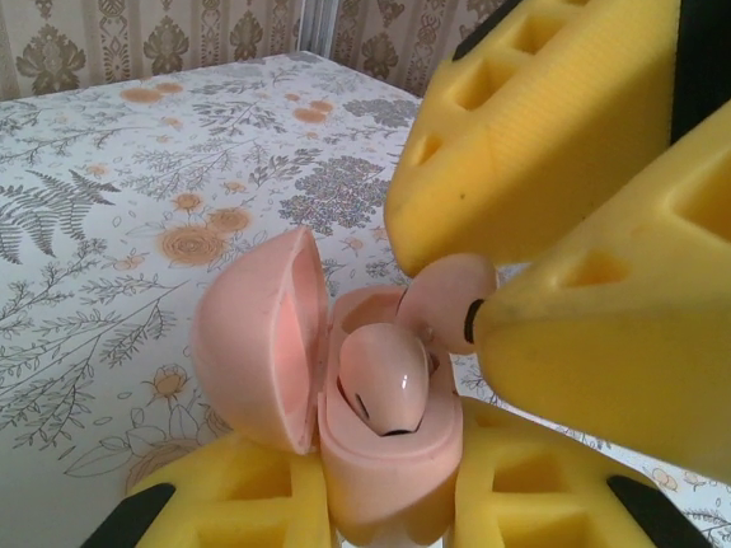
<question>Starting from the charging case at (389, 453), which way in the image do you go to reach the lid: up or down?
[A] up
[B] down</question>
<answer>A</answer>
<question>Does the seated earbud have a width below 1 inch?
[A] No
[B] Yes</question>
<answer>B</answer>
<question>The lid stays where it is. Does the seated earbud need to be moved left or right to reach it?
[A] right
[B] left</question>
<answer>B</answer>
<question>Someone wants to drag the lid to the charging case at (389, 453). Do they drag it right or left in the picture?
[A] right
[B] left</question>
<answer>A</answer>
